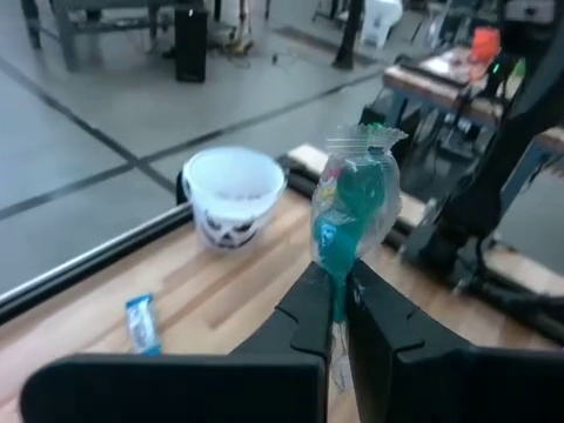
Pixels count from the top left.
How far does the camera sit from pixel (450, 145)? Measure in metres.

2.488m

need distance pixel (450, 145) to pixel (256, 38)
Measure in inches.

118.4in

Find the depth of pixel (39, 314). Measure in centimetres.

48.3cm

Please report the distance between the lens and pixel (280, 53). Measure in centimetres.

430.6cm

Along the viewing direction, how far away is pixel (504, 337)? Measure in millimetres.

553mm

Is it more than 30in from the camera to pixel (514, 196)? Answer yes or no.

yes

